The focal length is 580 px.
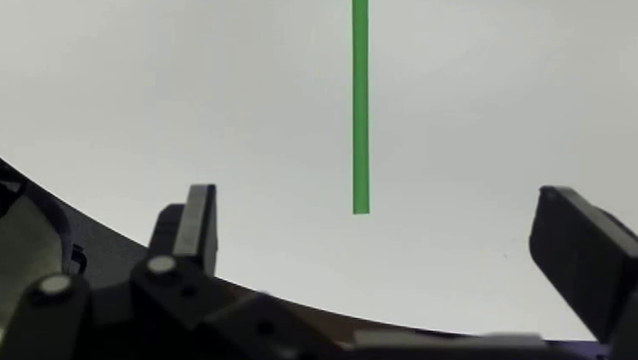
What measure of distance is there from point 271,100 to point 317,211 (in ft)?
0.605

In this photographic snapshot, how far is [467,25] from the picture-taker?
0.443 meters

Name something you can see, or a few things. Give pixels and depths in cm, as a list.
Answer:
- straw (359, 82): 27.4 cm

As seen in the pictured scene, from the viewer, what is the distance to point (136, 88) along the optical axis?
558 millimetres

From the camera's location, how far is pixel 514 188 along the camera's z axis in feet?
1.948

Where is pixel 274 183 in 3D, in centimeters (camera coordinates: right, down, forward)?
(-5.0, 0.3, 65.2)

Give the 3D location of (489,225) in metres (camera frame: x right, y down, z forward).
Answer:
(0.180, 0.047, 0.652)

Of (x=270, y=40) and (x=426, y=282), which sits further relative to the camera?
(x=426, y=282)

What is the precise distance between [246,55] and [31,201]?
3.968 ft

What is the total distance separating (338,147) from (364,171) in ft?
1.024

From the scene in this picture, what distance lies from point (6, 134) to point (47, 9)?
0.776 feet

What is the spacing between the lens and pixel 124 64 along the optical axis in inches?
20.97

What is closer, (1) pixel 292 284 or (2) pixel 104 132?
(2) pixel 104 132

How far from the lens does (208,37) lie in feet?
1.604

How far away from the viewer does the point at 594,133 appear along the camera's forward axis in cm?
51.6

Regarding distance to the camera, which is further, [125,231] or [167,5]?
[125,231]

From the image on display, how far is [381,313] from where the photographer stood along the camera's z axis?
872 millimetres

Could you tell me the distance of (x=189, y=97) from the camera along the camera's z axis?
55.8cm
